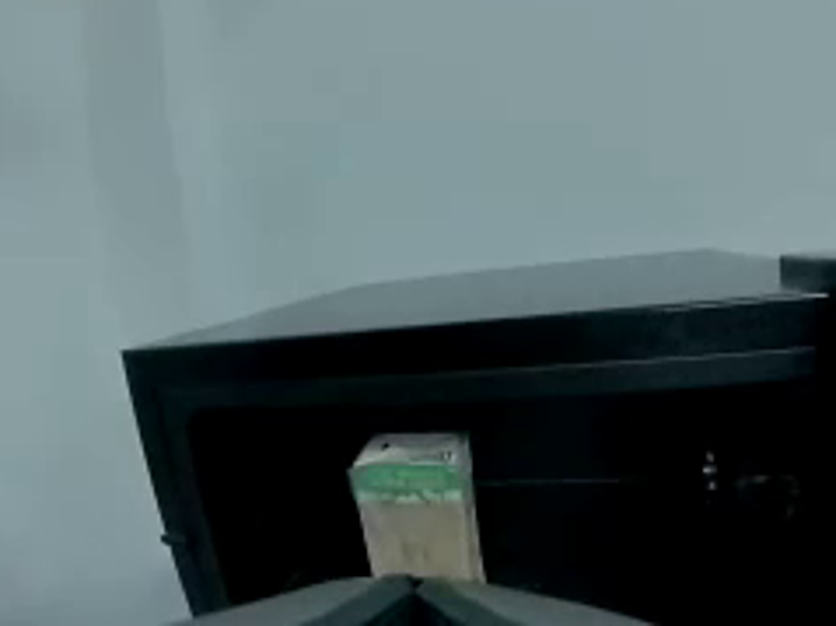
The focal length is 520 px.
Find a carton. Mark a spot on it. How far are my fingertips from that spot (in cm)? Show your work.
Where the fingertips would meet: pixel (389, 576), depth ≈ 10.7 cm
Carton: pixel (414, 508), depth ≈ 24.7 cm
Ahead = object depth - fingertip depth = 24.7 - 10.7 = 14.0 cm
Right of the fingertips ≈ 0.3 cm
Down from the fingertips ≈ 3.4 cm
Distance = √(ahead² + right² + down²) = √(14.0² + 0.3² + 3.4²) = 14.4 cm
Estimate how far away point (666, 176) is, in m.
0.484
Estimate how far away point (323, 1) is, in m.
0.531
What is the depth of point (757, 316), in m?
0.183
